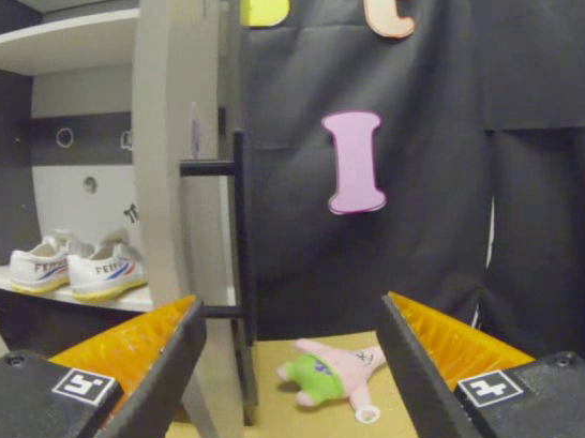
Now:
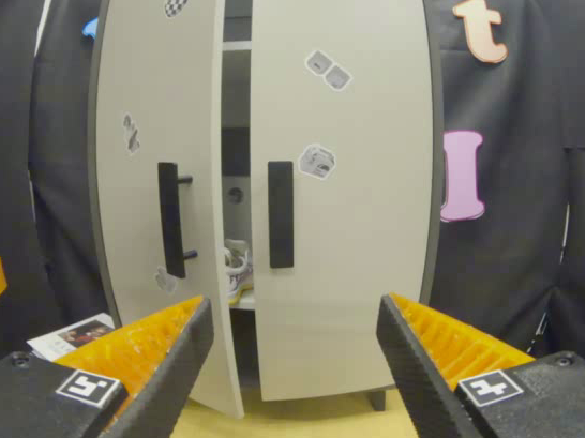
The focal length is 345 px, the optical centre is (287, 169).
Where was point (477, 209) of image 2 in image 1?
[376, 200]
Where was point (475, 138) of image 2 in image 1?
[371, 120]
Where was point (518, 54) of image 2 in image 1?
[429, 28]
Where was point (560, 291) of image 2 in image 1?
[490, 292]
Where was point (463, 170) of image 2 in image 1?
[357, 157]
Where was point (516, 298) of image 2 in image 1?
[436, 298]
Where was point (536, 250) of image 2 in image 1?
[455, 245]
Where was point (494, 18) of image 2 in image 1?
out of view
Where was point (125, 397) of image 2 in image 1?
on the gripper
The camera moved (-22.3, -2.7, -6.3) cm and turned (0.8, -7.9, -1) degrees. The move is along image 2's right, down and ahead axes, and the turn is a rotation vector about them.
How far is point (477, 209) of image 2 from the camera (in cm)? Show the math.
Same point in image 1: (376, 200)
Lens distortion: too large to triangulate
Depth ≈ 97.4 cm
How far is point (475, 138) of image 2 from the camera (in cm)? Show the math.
Same point in image 1: (371, 120)
Lens distortion: too large to triangulate
Depth ≈ 96.4 cm
